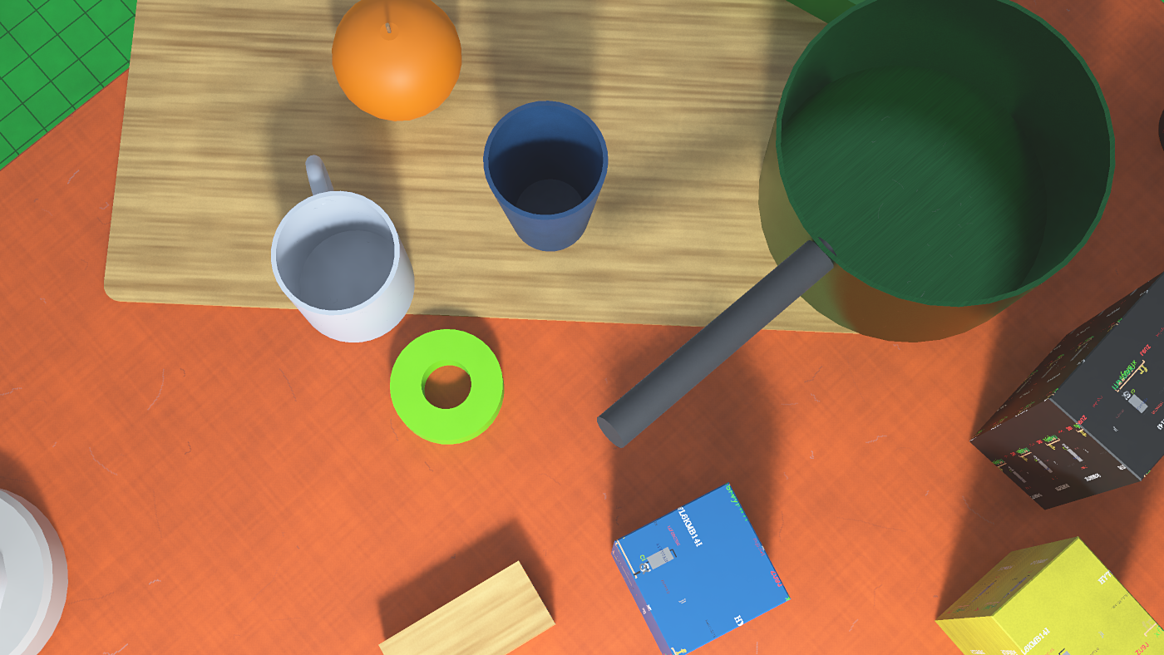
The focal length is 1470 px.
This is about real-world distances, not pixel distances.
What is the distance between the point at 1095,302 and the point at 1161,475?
0.119 meters

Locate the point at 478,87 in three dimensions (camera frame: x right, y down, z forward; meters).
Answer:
(-0.070, -0.163, 0.993)

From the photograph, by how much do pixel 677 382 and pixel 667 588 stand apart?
114mm

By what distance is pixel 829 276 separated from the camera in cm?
87.8

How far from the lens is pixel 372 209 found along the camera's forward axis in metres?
0.902

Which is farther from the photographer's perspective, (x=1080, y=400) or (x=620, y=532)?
(x=620, y=532)

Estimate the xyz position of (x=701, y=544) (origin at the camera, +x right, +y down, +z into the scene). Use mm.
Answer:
(66, 120, 813)

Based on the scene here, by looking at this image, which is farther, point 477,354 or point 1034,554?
point 477,354

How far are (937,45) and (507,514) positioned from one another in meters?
0.413

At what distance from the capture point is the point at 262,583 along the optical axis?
92.5 centimetres

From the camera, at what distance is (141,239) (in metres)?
0.971

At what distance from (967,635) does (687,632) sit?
7.26 inches

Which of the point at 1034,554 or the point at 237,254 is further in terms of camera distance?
the point at 237,254

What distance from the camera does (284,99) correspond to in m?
0.992

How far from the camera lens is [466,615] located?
89.0cm

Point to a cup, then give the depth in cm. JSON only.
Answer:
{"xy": [546, 171], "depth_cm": 96.3}

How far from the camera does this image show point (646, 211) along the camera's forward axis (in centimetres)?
97.4

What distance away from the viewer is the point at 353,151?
3.228 feet
